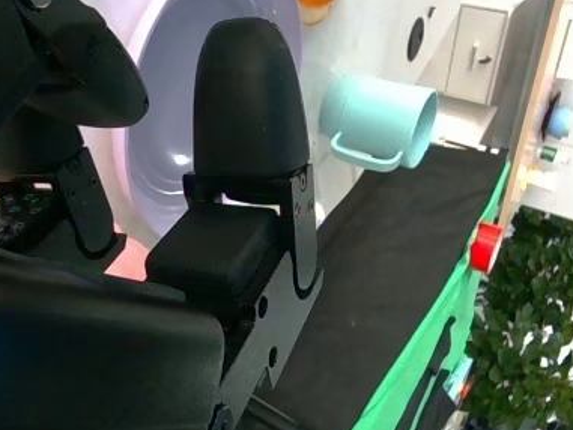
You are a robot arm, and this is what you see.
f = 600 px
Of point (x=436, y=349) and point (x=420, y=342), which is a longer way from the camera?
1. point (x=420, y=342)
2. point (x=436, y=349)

2. point (x=436, y=349)

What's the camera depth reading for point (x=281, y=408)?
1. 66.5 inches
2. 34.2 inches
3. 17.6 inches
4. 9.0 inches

2. 34.2 inches

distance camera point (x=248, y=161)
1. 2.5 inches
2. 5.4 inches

2. 5.4 inches

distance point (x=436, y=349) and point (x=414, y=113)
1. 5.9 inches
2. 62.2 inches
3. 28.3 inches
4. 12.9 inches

3. 28.3 inches

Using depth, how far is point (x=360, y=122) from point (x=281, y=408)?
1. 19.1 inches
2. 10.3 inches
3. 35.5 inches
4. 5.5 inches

1. 19.1 inches

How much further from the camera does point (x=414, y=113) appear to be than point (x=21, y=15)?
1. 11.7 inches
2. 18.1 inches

2. 18.1 inches

